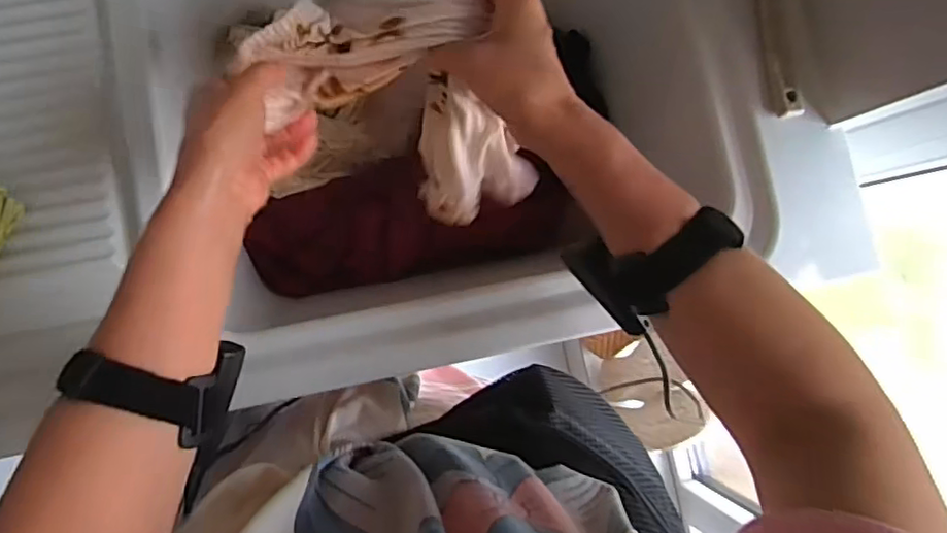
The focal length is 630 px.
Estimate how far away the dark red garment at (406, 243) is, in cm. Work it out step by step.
Endpoints: (244, 248), (563, 188)
True size ~ 32.3 cm
Size in the image = sqrt((563 - 244)**2 + (248 - 188)**2) = 325 px
Distance from the camera = focal length * true size / size in the image = 630 * 32.3 / 325 = 62.6 cm
